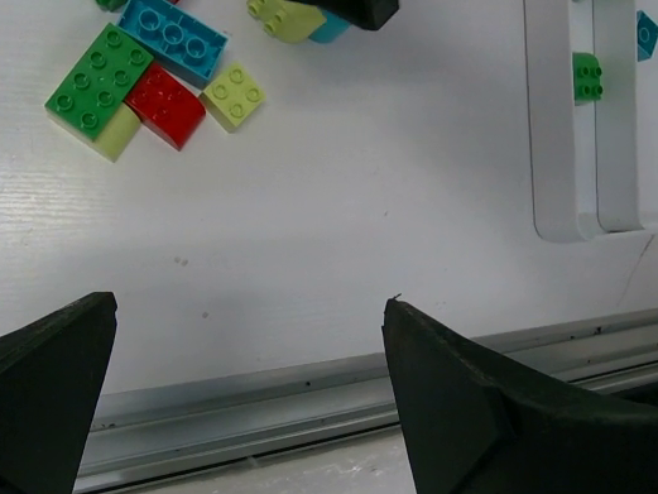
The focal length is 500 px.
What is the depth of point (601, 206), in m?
0.464
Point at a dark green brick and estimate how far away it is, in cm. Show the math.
Pixel: (110, 67)
Edge pixels: (67, 124), (133, 39)
Size in pixels = sqrt((133 - 67)^2 + (124 - 39)^2) = 108 px
True size ≈ 6.4 cm
Depth = focal length * true size / size in pixels = 500 * 6.4 / 108 = 29.6 cm
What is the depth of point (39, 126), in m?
0.301
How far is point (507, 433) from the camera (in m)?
0.073
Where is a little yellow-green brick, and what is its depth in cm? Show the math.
Pixel: (234, 95)
Edge pixels: (213, 115), (252, 77)
Size in pixels = sqrt((252 - 213)^2 + (115 - 77)^2) = 54 px
True size ≈ 3.6 cm
Depth = focal length * true size / size in pixels = 500 * 3.6 / 54 = 33.3 cm
